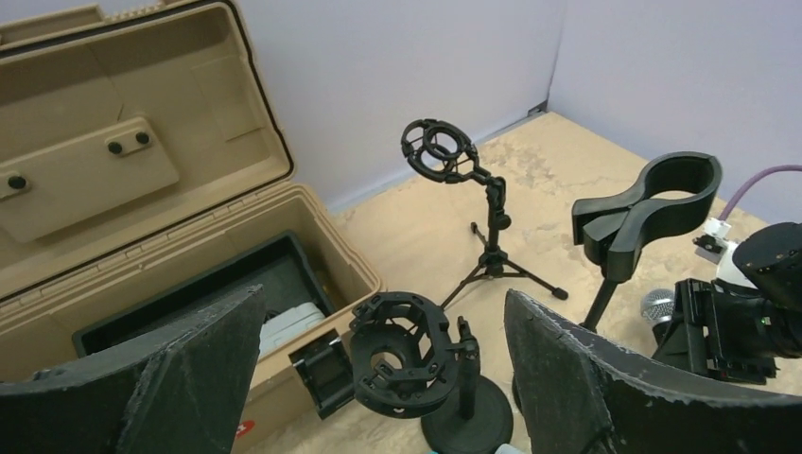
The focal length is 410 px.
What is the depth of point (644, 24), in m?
0.712
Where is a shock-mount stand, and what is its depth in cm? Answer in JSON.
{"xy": [438, 390], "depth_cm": 31.3}
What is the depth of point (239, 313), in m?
0.120
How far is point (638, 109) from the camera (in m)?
0.790
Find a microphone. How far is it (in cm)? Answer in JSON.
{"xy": [658, 300], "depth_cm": 52.1}
